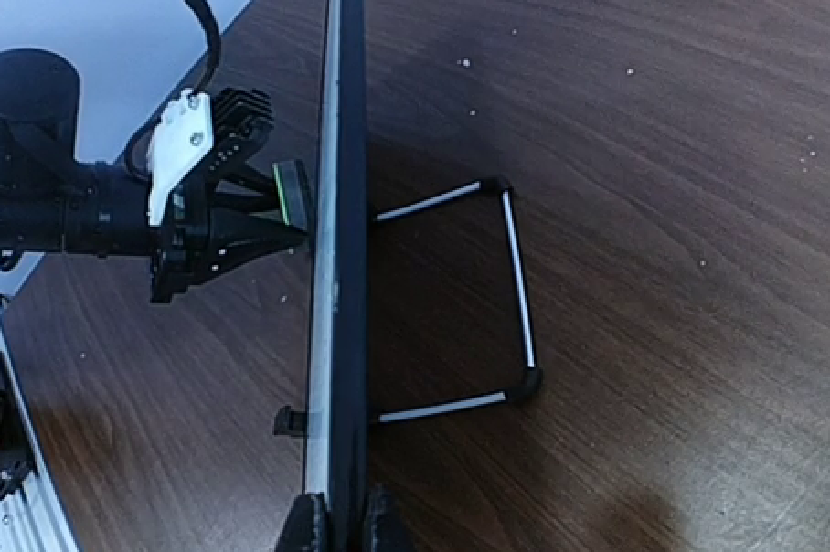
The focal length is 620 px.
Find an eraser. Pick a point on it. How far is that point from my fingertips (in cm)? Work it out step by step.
Where the fingertips would meet: pixel (340, 525), depth: about 9.2 cm
Eraser: pixel (295, 198), depth: about 39.2 cm
Ahead = object depth - fingertip depth = 39.2 - 9.2 = 30.0 cm
Right of the fingertips: about -2.4 cm
Down from the fingertips: about -5.2 cm
Straight-line distance = sqrt(ahead^2 + right^2 + down^2) = sqrt(30.0^2 + (-2.4)^2 + (-5.2)^2) = 30.5 cm
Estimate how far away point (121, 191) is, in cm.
35.0
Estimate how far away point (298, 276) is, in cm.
47.1
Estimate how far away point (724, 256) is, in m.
0.301
